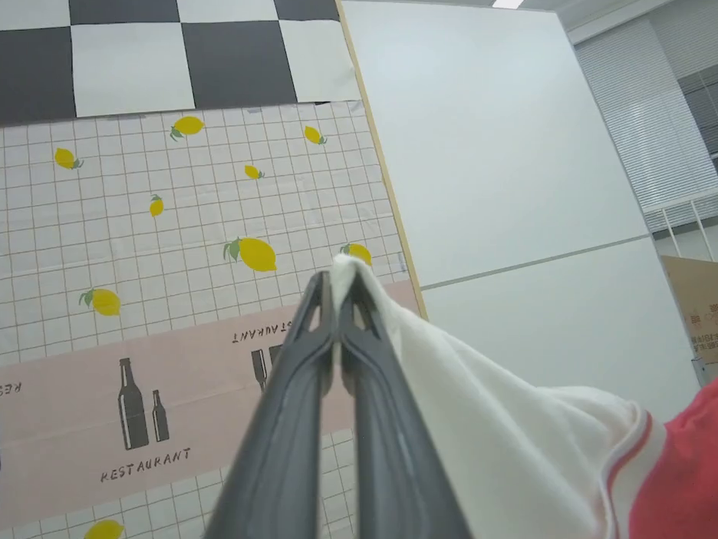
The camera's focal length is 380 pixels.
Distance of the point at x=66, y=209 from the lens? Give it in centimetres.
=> The point at x=66, y=209 appears at a camera distance of 60.3 centimeters.
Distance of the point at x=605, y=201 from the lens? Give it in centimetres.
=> The point at x=605, y=201 appears at a camera distance of 120.4 centimeters.
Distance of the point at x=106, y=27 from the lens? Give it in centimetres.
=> The point at x=106, y=27 appears at a camera distance of 66.8 centimeters.
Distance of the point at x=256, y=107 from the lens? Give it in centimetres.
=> The point at x=256, y=107 appears at a camera distance of 76.1 centimeters.
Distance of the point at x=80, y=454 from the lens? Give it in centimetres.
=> The point at x=80, y=454 appears at a camera distance of 49.9 centimeters.
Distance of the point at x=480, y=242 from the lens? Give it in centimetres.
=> The point at x=480, y=242 appears at a camera distance of 125.0 centimeters.
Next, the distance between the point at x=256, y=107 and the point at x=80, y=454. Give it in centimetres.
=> distance from the point at x=256, y=107 to the point at x=80, y=454 is roughly 69.2 centimeters
